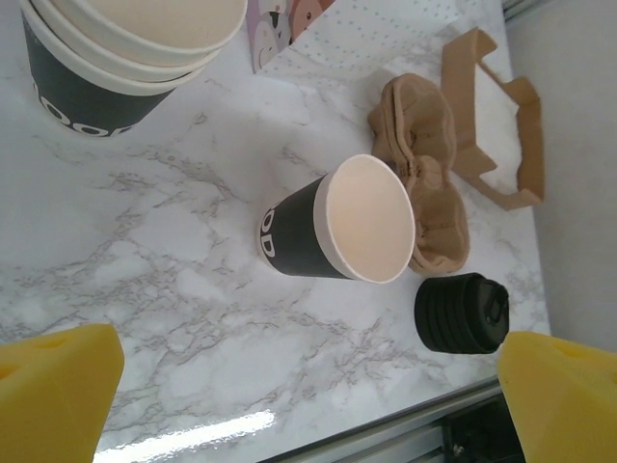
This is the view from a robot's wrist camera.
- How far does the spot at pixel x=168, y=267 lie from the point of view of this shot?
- 27.5 cm
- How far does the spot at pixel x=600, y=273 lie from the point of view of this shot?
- 66.5 cm
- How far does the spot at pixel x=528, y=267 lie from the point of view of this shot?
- 64.6 cm
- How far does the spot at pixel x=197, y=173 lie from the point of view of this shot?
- 30.0 cm
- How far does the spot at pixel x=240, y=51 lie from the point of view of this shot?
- 34.5 cm
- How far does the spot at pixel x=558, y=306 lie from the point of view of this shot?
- 70.8 cm
